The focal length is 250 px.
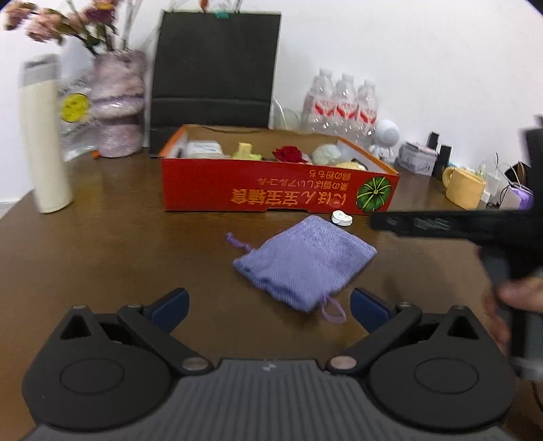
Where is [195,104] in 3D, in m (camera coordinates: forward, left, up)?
(0.445, 0.146, 0.243)

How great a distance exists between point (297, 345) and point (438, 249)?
10.34 inches

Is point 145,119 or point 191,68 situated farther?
point 145,119

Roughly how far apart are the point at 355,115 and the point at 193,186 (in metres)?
0.469

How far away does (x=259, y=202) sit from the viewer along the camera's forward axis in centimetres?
31.3

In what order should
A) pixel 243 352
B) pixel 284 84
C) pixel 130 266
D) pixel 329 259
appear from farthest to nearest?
pixel 284 84
pixel 329 259
pixel 130 266
pixel 243 352

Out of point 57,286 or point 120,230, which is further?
point 120,230

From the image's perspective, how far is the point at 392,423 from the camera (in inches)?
1.42

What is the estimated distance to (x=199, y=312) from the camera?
0.601 feet

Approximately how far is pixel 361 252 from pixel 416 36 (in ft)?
2.307

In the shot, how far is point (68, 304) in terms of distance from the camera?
0.158 m

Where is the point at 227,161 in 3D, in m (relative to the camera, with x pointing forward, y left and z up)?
(0.275, 0.047, 0.074)

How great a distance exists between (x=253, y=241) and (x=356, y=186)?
15.9 centimetres

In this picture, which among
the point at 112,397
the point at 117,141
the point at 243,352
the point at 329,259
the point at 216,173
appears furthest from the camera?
the point at 117,141

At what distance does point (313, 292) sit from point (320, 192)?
15.3 centimetres

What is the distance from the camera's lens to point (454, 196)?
0.482 m

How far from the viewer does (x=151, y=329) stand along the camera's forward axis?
73 mm

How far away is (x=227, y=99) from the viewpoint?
451 mm

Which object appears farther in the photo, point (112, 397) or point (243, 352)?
point (243, 352)

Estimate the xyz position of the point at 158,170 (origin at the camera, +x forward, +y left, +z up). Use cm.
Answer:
(41.9, 20.0, 10.4)

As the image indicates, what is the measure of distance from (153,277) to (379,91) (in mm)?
693

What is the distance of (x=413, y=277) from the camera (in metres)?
0.244

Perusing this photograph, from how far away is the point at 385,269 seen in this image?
0.254 m
